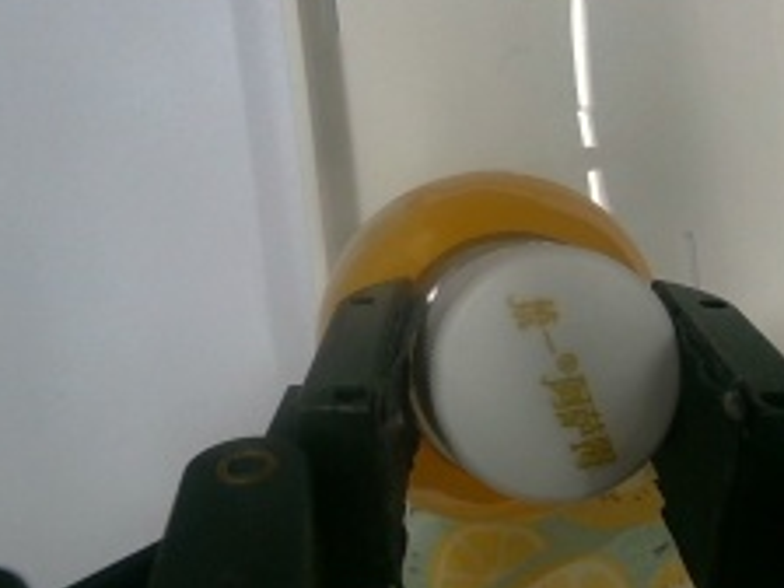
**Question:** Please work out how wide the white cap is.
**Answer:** About 3.2 centimeters.

